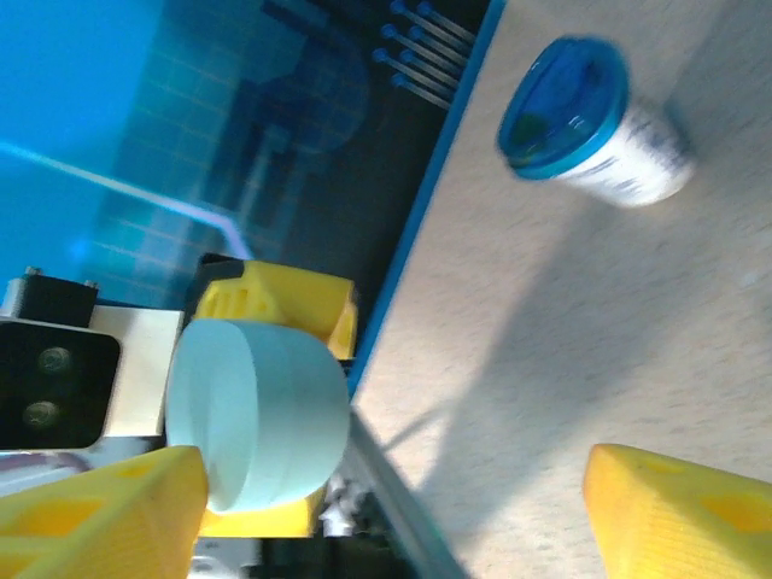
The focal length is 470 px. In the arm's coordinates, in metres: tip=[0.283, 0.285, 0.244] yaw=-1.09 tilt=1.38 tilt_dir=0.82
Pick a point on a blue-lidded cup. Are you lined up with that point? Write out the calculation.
Blue-lidded cup: pixel (574, 127)
Spot straight below the gripper: (394, 469)
Offset right in the image ≈ 0.009 m
Offset up in the image ≈ 0.230 m
Image right, in the arm's axes = (cos(yaw), sin(yaw)) = (cos(-1.09), sin(-1.09)) = (0.462, -0.887)
Image up, in the arm's axes = (-sin(yaw), cos(yaw)) = (0.887, 0.462)
Move = offset right × image right + offset up × image up = 0.009 × (0.462, -0.887) + 0.230 × (0.887, 0.462) = (0.208, 0.098) m
Target = tip + move = (0.283, 0.285) + (0.208, 0.098) = (0.491, 0.383) m
Distance to move = √(0.208² + 0.098²) = 0.230 m
Lined up (within 0.02 m)? 0.230 ≥ 0.02, so no
